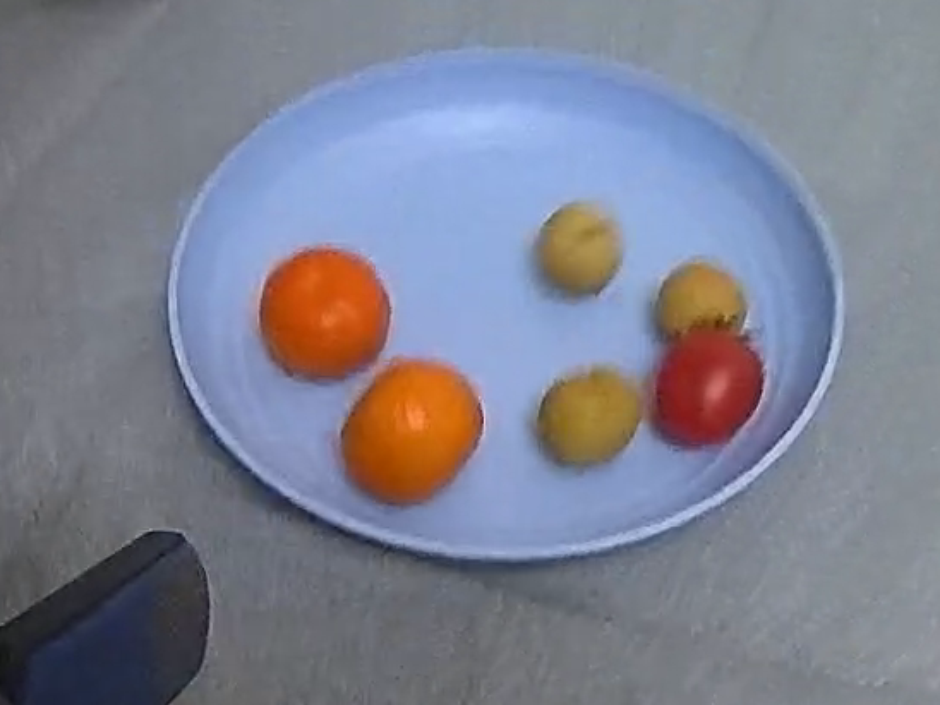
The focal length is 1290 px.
[request] Suppose wrapping paper unrolled sideways across the frame reached the yellow-green fruit at x=589, y=412 first and the small orange at x=409, y=434 second. Which edge, left or right, did it start at?
[reply] Right.
[request] If the image were flipped top-to-bottom, would the red tomato at x=712, y=381 lie to the left or right of the small orange at x=409, y=434?
[reply] Right.
[request] Which would less easily pass through a narrow gap, the blue plate at x=436, y=163 or the small orange at x=409, y=434?
[reply] The blue plate.
[request] If someone subtracted the length of the red tomato at x=712, y=381 from the length of the blue plate at x=436, y=163 and got a positive number, did they make an error?
[reply] No.
[request] Is the pixel column number of the red tomato at x=712, y=381 higher than that of the image's centre column?
[reply] Yes.
